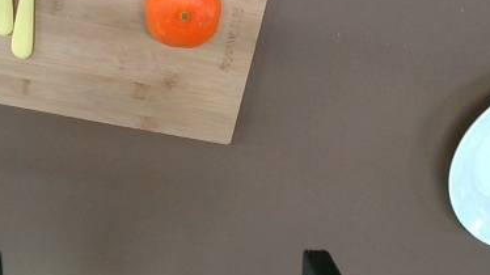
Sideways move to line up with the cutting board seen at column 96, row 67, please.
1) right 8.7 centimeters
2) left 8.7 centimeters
2

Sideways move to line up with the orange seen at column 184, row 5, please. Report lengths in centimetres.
right 0.8 centimeters

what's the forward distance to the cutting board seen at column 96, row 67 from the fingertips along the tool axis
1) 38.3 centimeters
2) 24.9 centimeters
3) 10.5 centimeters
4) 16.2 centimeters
1

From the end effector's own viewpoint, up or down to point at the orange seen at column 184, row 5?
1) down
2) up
2

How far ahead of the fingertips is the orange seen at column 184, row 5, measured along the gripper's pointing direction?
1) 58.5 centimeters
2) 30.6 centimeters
2

